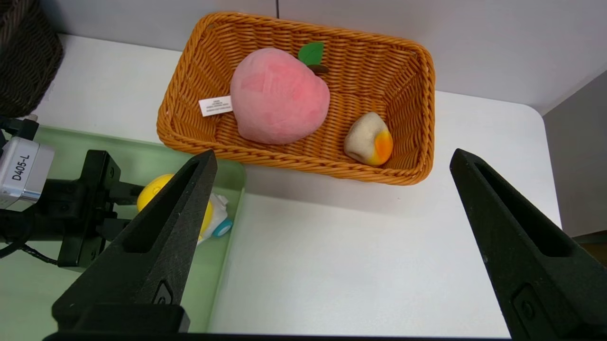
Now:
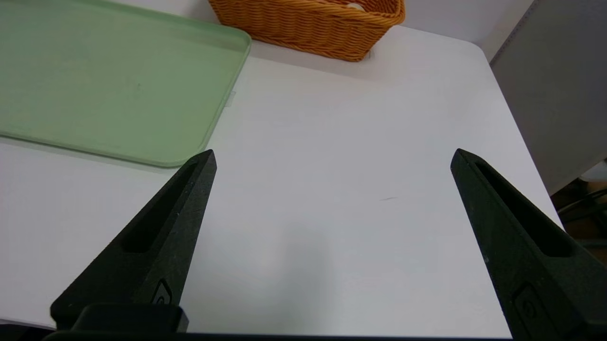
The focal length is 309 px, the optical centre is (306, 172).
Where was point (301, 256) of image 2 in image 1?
out of view
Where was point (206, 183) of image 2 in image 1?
on the gripper
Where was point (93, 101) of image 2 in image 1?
hidden
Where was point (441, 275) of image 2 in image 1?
out of view
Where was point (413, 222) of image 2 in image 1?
out of view
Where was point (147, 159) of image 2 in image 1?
out of view
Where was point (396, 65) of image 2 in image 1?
hidden
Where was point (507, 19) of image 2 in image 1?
[574, 84]
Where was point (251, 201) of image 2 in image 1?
out of view
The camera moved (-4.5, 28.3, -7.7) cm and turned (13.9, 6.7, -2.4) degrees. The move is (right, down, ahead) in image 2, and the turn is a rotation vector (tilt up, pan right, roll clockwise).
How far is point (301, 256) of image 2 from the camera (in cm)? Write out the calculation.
Same point in image 1: out of view, so can't triangulate
Depth ≈ 26.8 cm
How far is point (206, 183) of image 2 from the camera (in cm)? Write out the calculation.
Same point in image 1: it moves with the camera, so can't triangulate
Depth ≈ 10.8 cm
